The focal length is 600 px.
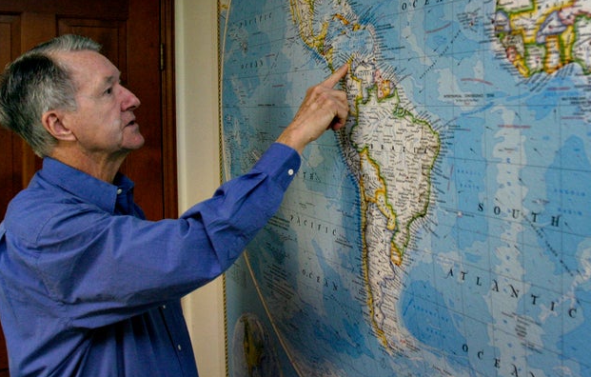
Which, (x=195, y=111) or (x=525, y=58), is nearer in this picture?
(x=525, y=58)

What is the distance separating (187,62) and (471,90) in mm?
1476

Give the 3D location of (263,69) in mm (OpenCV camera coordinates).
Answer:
(-87, -323, 1627)

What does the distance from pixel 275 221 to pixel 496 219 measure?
2.54 feet

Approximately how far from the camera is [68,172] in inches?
52.1

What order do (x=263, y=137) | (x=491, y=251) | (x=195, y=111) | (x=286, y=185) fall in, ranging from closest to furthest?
(x=491, y=251) → (x=286, y=185) → (x=263, y=137) → (x=195, y=111)

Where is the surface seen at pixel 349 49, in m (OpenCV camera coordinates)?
(0.12, -0.30, 1.28)

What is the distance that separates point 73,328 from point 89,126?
436mm

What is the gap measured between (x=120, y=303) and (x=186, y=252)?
0.53ft

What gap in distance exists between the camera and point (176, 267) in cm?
109

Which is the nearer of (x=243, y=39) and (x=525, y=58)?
(x=525, y=58)

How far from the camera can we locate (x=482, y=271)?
1.03m

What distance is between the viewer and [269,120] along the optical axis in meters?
1.60

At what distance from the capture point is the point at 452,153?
106 centimetres

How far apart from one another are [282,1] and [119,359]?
36.7 inches

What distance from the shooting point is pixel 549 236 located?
2.96 feet

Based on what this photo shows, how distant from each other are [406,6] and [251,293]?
103 centimetres

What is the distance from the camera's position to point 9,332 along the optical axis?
4.34ft

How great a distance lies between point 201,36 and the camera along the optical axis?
6.88ft

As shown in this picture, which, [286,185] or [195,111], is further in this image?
[195,111]

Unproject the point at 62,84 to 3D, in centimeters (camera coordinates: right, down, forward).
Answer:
(-51, -23, 132)

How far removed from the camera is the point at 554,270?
0.90 meters

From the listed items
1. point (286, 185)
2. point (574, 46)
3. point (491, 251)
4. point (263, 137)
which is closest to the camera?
point (574, 46)
